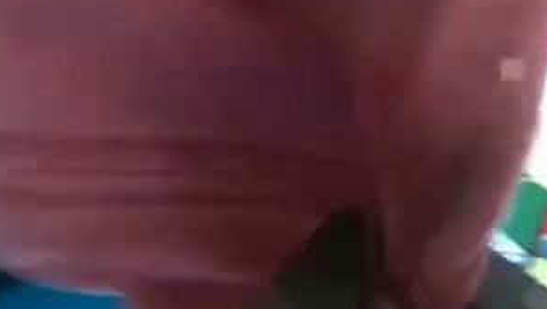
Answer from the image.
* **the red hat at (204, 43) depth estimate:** 114 mm
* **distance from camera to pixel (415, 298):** 82 mm
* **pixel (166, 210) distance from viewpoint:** 118 mm
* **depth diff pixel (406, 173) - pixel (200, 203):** -30 mm
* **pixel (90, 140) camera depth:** 122 mm
